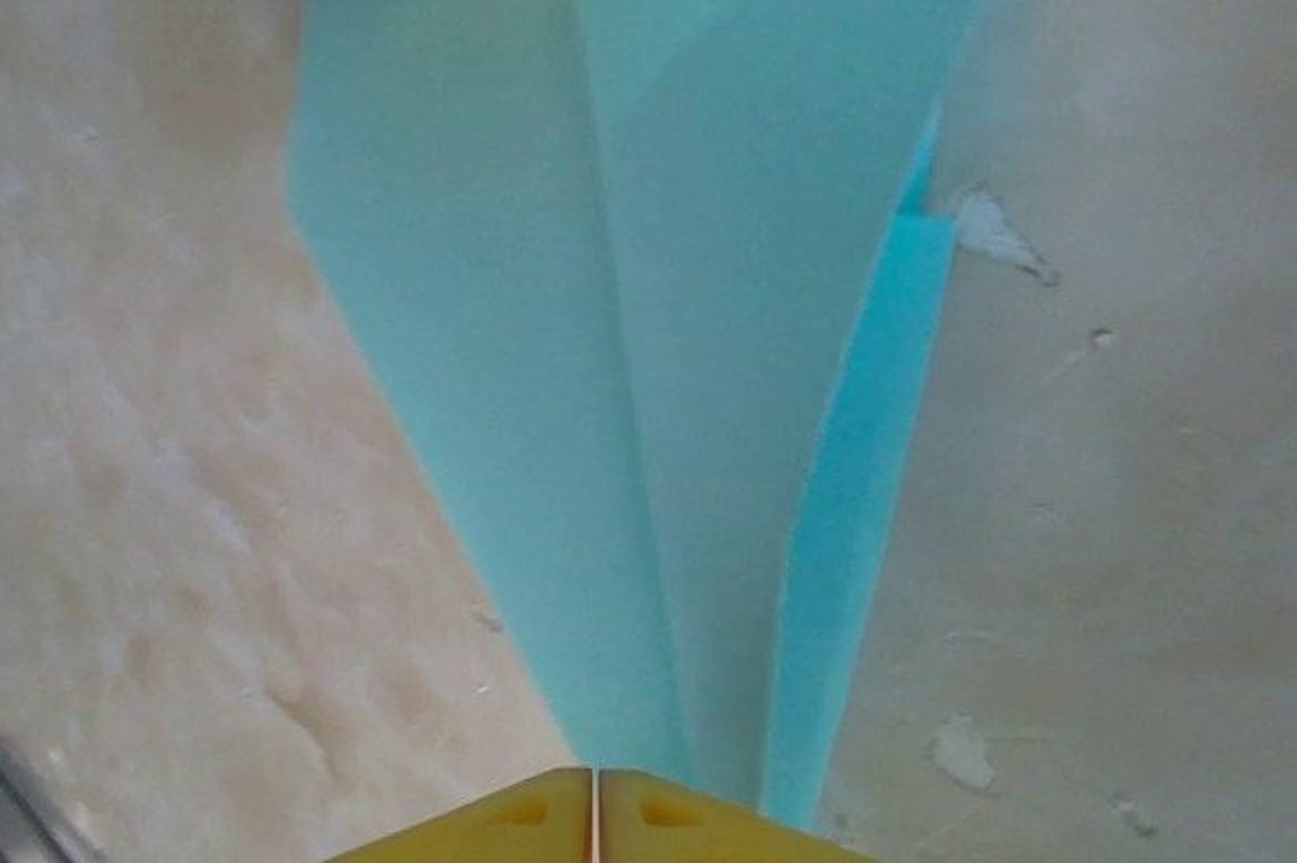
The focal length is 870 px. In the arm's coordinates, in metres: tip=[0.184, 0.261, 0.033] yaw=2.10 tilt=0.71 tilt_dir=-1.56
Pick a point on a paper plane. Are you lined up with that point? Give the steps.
Paper plane: at (613, 276)
Spot straight below the gripper: (705, 740)
Gap right in the picture ≈ -0.013 m
Gap up in the picture ≈ 0.060 m
Picture right, in the arm's axes = (cos(yaw), sin(yaw)) = (cos(2.10), sin(2.10)) = (-0.505, 0.863)
Picture up, in the arm's axes = (-sin(yaw), cos(yaw)) = (-0.863, -0.505)
Move = gap right × picture right + gap up × picture up = -0.013 × (-0.505, 0.863) + 0.060 × (-0.863, -0.505) = (-0.045, -0.042) m
Goal = tip + move = (0.184, 0.261) + (-0.045, -0.042) = (0.139, 0.219) m
Length of the move = √((-0.045)² + (-0.042)²) = 0.062 m
Lined up (within 0.02 m)? 0.062 ≥ 0.02, so no
